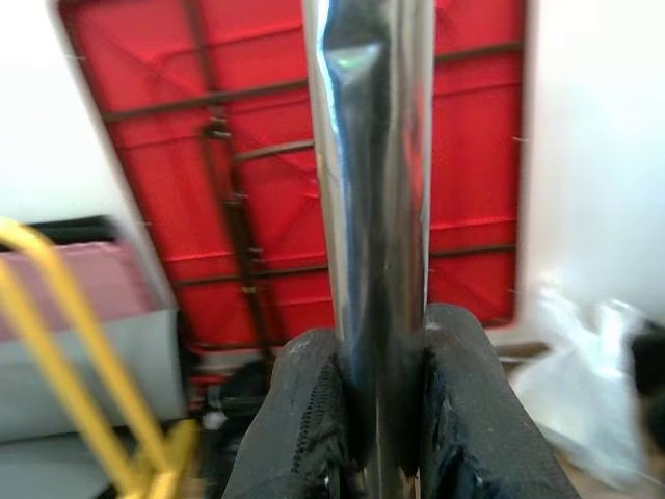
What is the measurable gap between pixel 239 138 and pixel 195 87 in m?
0.130

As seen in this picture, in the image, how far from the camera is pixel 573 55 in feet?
2.770

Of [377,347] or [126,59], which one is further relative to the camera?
[126,59]

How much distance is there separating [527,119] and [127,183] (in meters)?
0.868

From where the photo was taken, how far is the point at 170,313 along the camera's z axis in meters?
1.031

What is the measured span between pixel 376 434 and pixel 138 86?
96.0 cm

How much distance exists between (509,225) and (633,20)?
44.6cm

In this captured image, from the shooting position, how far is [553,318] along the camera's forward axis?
97.3cm

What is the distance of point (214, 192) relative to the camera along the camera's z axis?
2.939ft

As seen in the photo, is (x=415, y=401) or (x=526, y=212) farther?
(x=526, y=212)

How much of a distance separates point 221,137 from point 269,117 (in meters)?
0.109

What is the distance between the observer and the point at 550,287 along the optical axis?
3.429ft

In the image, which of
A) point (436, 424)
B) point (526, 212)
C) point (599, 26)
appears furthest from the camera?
point (526, 212)

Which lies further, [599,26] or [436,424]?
[599,26]

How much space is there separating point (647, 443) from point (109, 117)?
1.328 m

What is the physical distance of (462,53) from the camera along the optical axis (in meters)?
0.804

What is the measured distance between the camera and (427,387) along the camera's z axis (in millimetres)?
71

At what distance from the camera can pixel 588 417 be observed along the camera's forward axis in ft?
2.903

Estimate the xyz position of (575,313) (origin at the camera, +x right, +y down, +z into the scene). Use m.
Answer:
(0.549, 0.163, 0.954)

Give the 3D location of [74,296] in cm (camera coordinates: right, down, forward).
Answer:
(-49.8, 10.7, 81.1)

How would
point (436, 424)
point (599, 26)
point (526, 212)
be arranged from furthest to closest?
point (526, 212)
point (599, 26)
point (436, 424)

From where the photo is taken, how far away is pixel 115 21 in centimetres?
82.1

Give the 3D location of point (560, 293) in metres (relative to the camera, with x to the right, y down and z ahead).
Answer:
(0.576, 0.132, 1.066)
